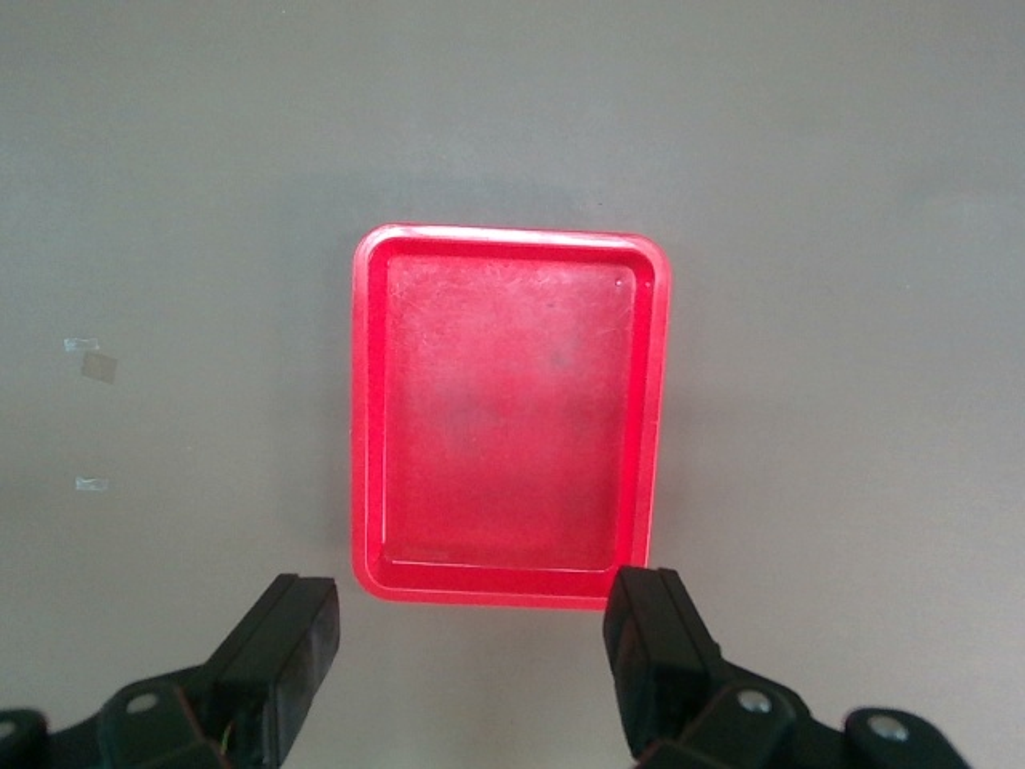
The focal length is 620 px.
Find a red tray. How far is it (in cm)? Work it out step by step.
Position in the image: (510, 345)
Endpoints: (497, 603), (514, 232)
Size in the image = sqrt((514 - 497)^2 + (603 - 232)^2) = 371 px
Actual size: about 32.8 cm
Distance from the camera = focal length * actual size / size in the image = 620 * 32.8 / 371 = 54.8 cm
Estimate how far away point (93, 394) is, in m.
0.56
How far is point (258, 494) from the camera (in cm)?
57.5
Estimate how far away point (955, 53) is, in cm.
51.3
